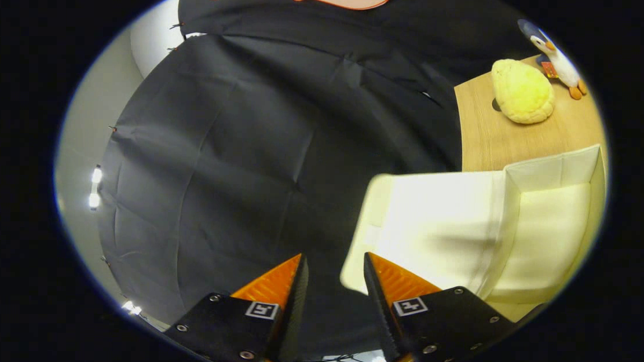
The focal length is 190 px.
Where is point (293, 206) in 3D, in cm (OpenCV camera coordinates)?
(-9.3, 9.4, 60.2)

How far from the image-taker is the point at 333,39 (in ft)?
1.71

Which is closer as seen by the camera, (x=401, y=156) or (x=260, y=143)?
(x=260, y=143)

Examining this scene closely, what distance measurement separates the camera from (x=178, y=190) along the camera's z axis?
497 mm

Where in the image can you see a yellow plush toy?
(522,91)

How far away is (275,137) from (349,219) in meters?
0.41

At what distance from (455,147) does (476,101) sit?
18.11 inches

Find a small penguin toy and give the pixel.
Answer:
(557,59)

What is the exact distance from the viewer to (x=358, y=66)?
0.60 m

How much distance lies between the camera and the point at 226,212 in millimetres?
544

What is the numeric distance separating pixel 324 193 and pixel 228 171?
0.32 m

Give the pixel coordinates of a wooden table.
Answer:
(511, 141)

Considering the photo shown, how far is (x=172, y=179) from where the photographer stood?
49.1 centimetres

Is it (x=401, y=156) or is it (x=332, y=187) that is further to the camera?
(x=401, y=156)

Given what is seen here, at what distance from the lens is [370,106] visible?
68.4 cm

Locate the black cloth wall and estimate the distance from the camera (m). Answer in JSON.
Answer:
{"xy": [244, 153], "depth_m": 0.565}

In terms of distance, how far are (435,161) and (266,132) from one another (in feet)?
2.47

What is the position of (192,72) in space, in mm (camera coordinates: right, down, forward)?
(-530, -491, 501)

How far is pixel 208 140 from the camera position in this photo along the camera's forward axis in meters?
0.53

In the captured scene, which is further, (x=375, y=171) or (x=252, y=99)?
(x=375, y=171)

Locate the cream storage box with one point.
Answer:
[552,234]

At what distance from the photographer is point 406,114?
2.313 feet
